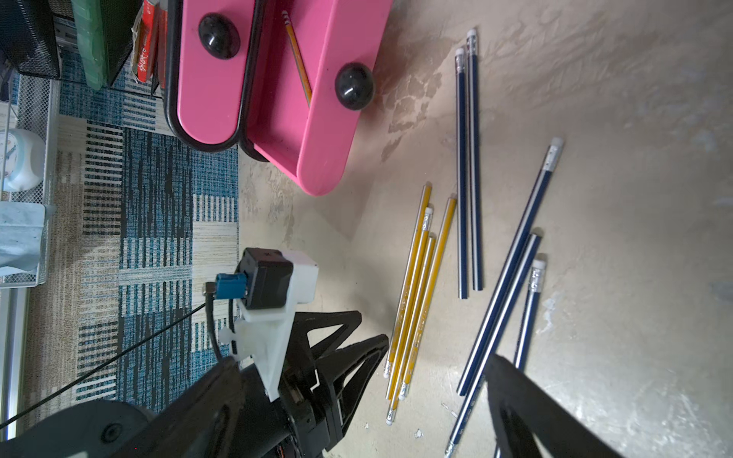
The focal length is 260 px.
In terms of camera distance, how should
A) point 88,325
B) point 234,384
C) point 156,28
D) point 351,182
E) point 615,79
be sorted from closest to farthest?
point 234,384
point 615,79
point 351,182
point 156,28
point 88,325

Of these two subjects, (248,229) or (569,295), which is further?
(248,229)

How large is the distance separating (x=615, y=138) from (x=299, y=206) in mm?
385

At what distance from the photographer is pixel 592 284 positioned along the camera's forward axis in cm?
15.2

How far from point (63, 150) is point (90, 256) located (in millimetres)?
224

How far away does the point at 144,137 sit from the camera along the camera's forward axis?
0.656m

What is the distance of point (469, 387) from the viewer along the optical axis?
20.8cm

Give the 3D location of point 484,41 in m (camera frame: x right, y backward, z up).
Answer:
(0.096, -0.201, 0.135)

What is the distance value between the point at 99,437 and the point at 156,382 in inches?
28.17

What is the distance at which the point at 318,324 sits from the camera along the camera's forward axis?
0.241 m

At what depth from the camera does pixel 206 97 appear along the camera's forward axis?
241 millimetres

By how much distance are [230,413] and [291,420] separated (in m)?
0.094

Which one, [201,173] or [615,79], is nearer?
[615,79]

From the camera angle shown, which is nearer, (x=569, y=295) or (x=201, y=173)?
(x=569, y=295)

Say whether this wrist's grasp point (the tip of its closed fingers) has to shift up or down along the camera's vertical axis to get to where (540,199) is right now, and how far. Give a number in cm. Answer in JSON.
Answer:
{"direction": "up", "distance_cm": 6.8}

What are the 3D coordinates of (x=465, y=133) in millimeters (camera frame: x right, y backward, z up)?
(85, -211, 71)

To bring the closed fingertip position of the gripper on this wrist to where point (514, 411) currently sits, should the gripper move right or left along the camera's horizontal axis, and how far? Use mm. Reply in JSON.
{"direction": "right", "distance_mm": 47}

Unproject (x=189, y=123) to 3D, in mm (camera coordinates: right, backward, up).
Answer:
(-163, -243, 91)

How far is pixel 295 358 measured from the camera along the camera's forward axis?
0.193m

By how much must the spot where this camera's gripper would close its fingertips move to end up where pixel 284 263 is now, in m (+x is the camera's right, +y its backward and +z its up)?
(-0.051, -0.071, 0.028)

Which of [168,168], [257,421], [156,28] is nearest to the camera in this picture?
[257,421]

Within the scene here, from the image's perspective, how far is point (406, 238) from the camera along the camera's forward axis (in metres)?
0.259

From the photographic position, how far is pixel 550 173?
6.52 inches

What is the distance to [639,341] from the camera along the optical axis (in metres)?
0.138

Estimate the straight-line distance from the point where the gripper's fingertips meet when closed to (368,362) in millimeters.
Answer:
148

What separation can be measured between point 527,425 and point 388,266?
0.675 feet

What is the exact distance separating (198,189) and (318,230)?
0.525 metres
